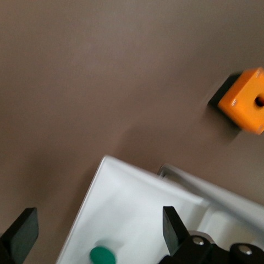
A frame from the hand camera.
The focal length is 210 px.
Need the vertical delta between the gripper's pointing axis and the box at column 254, row 100 in tool coordinates.
91 mm up

Guess how far the box at column 254, row 100 is from the lens.
335 mm

Could you tell me how far to the left or right the box at column 254, row 100 is from the fingers?
234 mm to the right

